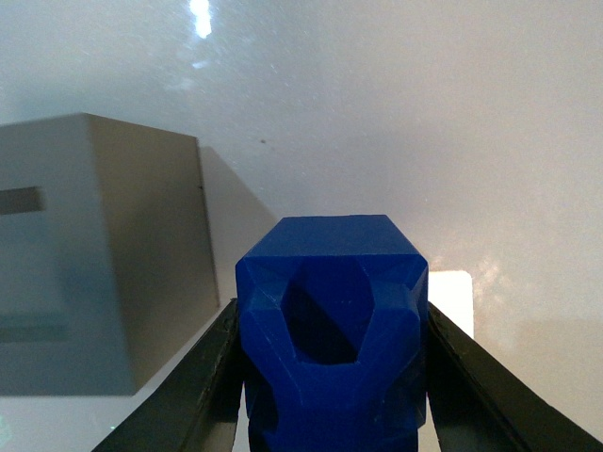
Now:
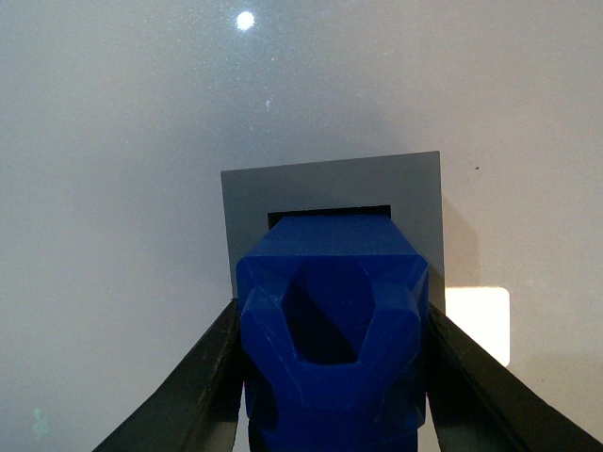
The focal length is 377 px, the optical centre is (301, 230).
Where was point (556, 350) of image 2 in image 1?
hidden
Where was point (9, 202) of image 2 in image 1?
out of view
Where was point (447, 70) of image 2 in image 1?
[237, 44]
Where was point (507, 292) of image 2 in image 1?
hidden
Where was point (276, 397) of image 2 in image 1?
on the gripper
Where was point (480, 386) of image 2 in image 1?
on the gripper
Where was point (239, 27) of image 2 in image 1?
out of view
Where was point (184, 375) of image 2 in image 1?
on the gripper
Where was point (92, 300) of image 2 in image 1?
out of view
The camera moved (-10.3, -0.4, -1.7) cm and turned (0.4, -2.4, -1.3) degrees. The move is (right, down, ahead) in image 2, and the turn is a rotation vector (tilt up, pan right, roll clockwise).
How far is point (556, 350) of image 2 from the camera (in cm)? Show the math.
Match in image 1: hidden, so can't triangulate
Depth by eye: about 21.1 cm
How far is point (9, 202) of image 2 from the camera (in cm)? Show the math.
Match in image 1: out of view, so can't triangulate
Depth by eye: about 26.9 cm
